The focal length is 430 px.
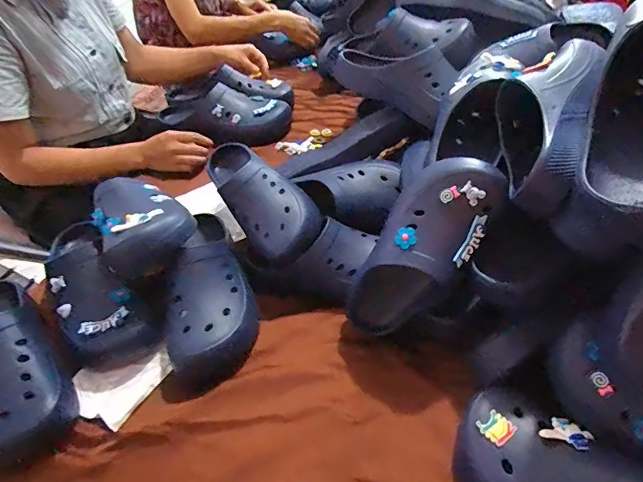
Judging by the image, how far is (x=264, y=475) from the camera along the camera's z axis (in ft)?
1.554

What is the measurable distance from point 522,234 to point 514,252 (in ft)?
0.071

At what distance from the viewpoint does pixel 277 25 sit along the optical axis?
4.114 feet

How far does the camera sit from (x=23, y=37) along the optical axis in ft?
2.684

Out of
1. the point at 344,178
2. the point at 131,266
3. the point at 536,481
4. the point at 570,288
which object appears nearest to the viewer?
the point at 536,481

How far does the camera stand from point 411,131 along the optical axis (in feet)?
2.409

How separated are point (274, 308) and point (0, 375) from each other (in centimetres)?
32.0

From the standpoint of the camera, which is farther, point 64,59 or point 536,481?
point 64,59

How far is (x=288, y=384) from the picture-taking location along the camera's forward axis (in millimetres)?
534

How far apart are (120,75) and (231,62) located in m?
0.256

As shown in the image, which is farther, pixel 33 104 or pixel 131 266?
pixel 33 104

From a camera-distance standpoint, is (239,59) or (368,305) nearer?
(368,305)

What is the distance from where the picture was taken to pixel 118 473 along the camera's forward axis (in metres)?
0.501

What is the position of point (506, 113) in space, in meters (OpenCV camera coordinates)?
(0.227, -0.156, 0.508)

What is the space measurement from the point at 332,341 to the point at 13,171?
74.3 cm

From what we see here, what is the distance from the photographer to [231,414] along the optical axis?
1.710 ft

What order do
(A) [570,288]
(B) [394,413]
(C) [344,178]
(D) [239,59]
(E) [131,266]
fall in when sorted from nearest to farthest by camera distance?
1. (A) [570,288]
2. (B) [394,413]
3. (E) [131,266]
4. (C) [344,178]
5. (D) [239,59]

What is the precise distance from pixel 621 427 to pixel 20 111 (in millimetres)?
1006

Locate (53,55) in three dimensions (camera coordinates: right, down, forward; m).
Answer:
(-0.512, -0.357, 0.871)

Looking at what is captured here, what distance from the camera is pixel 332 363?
0.553 m

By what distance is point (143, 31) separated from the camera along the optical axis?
137.4 centimetres

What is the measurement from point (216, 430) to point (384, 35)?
0.716 meters

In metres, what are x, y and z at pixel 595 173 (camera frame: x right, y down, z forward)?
(0.237, -0.059, 0.351)
